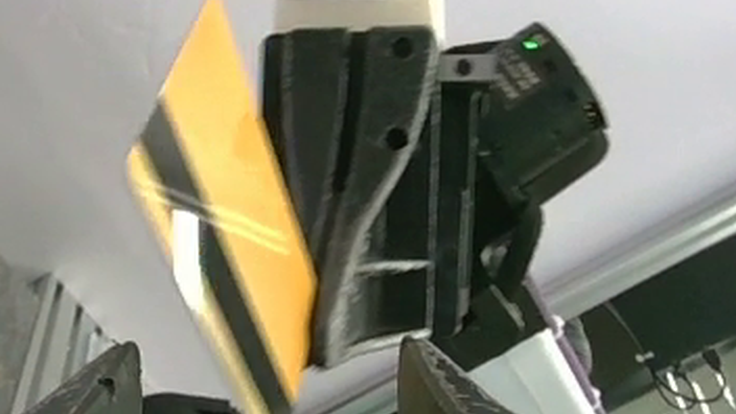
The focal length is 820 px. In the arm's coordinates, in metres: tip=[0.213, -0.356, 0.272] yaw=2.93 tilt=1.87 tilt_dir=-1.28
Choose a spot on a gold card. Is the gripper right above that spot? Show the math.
Gold card: at (203, 166)
Going straight down, the gripper lands: below the image
Gap right in the image ≈ -0.035 m
Gap up in the image ≈ 0.010 m
Image right, in the arm's axes = (cos(yaw), sin(yaw)) = (cos(2.93), sin(2.93)) = (-0.978, 0.210)
Image up, in the arm's axes = (-sin(yaw), cos(yaw)) = (-0.210, -0.978)
Move = gap right × image right + gap up × image up = -0.035 × (-0.978, 0.210) + 0.010 × (-0.210, -0.978) = (0.032, -0.017) m
Goal = tip + move = (0.213, -0.356) + (0.032, -0.017) = (0.245, -0.373) m
Distance to move = √(0.032² + (-0.017)²) = 0.036 m
Lined up (within 0.02 m)? 0.036 ≥ 0.02, so no
